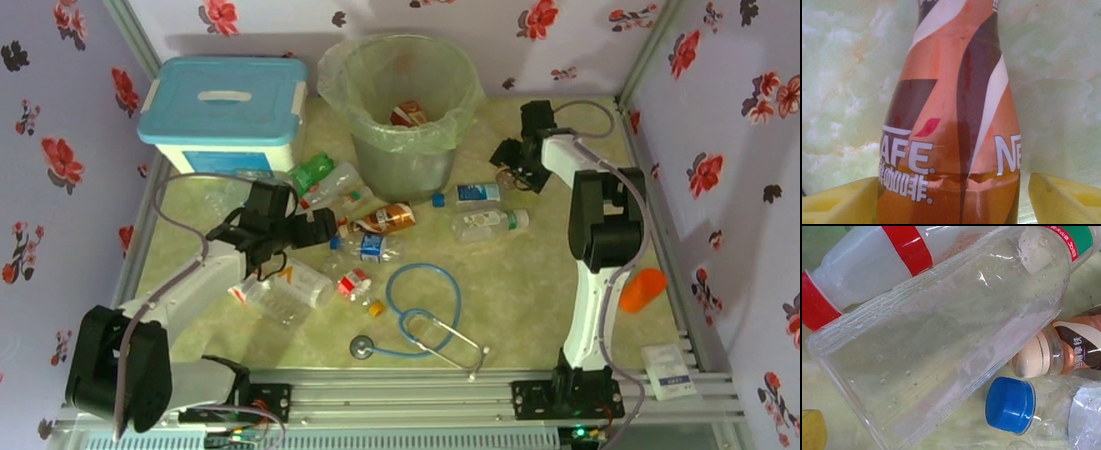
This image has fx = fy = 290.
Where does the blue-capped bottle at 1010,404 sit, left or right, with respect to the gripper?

right

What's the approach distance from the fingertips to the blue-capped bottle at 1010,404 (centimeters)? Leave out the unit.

4.7

